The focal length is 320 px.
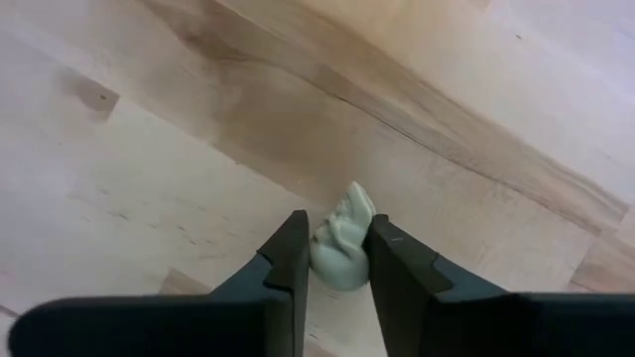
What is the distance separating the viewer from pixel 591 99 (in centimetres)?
11.3

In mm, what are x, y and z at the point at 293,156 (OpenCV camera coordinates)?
(-7, -7, 111)

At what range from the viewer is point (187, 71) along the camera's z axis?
0.109 metres

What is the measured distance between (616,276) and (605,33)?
8.7 centimetres

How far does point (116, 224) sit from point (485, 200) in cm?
13.0

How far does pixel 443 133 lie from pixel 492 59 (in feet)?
0.101

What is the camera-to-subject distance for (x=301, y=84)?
110 millimetres

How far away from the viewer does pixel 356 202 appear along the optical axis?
10.7 cm

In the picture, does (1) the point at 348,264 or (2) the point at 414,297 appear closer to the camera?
(2) the point at 414,297

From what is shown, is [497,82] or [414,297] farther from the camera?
[497,82]

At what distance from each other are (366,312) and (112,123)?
0.362 ft

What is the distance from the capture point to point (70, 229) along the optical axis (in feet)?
0.363

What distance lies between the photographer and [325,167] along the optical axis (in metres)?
0.112

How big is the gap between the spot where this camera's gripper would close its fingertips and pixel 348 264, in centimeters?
1.4

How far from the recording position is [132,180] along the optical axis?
0.110 metres

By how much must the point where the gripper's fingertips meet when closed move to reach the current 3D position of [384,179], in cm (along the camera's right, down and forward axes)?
(1.4, -1.7, 0.3)

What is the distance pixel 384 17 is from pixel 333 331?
4.38 inches

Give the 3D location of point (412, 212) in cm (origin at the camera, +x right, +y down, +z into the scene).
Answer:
(3.4, 1.3, 11.4)

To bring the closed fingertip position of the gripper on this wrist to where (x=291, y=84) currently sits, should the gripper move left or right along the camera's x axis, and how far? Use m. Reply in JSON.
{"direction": "left", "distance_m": 0.018}

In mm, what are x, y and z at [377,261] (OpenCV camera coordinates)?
(18, 24, 93)

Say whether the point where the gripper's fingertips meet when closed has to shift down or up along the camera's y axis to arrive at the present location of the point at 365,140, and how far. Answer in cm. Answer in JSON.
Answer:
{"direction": "up", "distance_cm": 3.1}

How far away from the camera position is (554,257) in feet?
0.380

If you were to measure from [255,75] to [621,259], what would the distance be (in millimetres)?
147

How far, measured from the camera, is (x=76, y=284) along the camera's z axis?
0.112m
